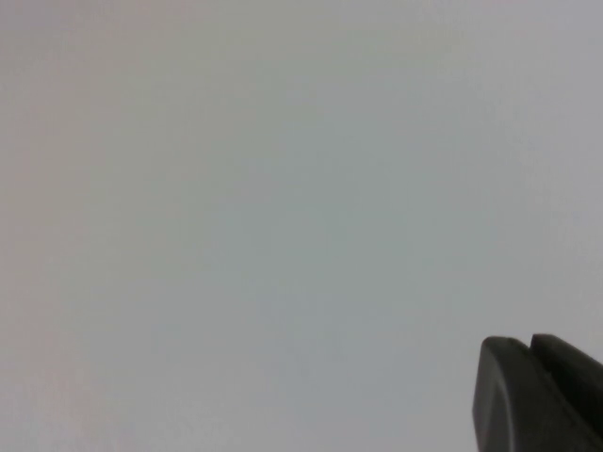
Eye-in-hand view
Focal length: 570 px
For this image, determine the depth of the point at column 197, row 266.
1) 48.4cm
2) 23.5cm

1)

Tell me the distance between the point at column 314, row 140 and the point at column 197, row 266.
1) 4.2cm
2) 7.8cm
3) 14.5cm

3)

What distance separates the point at column 171, row 145 from the camera?
1) 22.3cm
2) 48.5cm
3) 10.2cm
4) 4.7cm

2)

So how far away from us is the point at column 417, row 152 in this picture?
1) 77.8cm
2) 47.7cm
3) 29.2cm
4) 17.9cm

2)

How far is the point at column 417, row 152 located from the point at column 437, row 266?
1) 5.4cm
2) 9.6cm

2)

